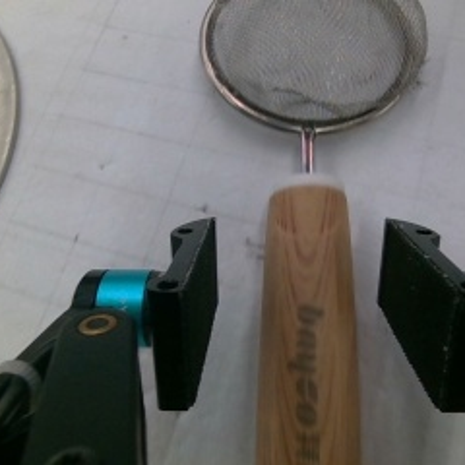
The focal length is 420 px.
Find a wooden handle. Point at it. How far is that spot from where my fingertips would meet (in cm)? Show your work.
Where the fingertips would meet: pixel (298, 255), depth: about 11.2 cm
Wooden handle: pixel (309, 380), depth: about 8.9 cm
Ahead = object depth - fingertip depth = 8.9 - 11.2 = -2.3 cm
Right of the fingertips: about 0.0 cm
Down from the fingertips: about 2.5 cm
Straight-line distance = sqrt(ahead^2 + right^2 + down^2) = sqrt((-2.3)^2 + 0.0^2 + 2.5^2) = 3.4 cm
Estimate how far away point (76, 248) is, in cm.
12.6
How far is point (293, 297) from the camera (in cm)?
9.6
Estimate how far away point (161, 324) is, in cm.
7.1
